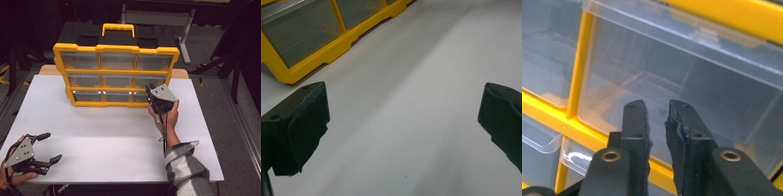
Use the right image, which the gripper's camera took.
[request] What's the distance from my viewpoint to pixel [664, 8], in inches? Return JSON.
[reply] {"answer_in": 3.9}
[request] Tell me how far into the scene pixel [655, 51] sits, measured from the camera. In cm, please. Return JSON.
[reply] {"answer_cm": 11.0}
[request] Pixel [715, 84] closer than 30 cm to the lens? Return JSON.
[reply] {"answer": true}
